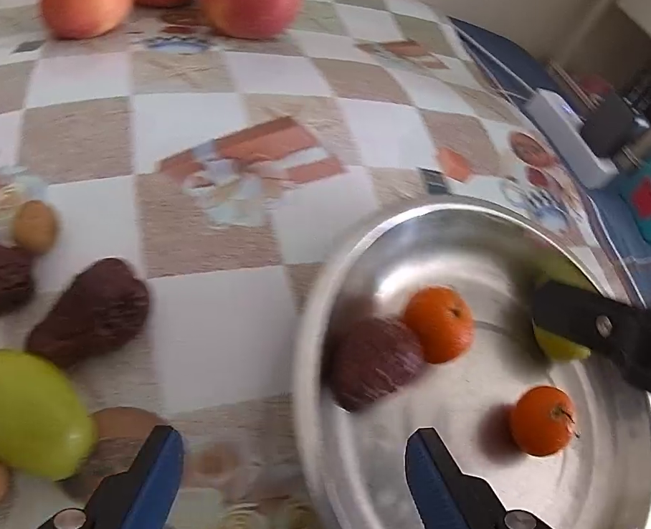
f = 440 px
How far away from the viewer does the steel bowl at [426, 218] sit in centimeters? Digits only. 22.1
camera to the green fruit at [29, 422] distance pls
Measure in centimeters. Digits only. 10.8
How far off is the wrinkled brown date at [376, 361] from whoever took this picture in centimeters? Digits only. 16.7
